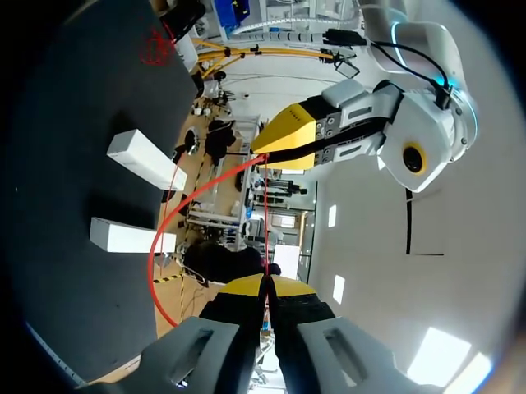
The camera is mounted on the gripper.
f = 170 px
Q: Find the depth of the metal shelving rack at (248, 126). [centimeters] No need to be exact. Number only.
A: 258
